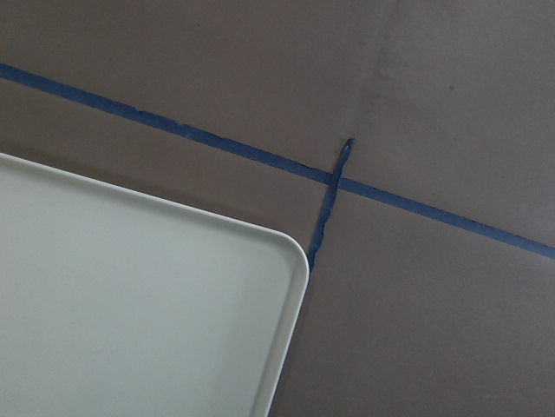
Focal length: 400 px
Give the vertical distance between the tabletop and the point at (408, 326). 0.0 centimetres
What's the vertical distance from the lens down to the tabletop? 32.4 centimetres
